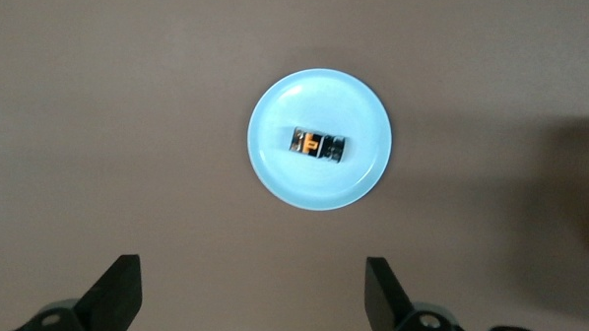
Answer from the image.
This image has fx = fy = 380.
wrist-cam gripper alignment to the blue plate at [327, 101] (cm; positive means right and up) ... [7.6, 7.3]
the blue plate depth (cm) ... 50.1
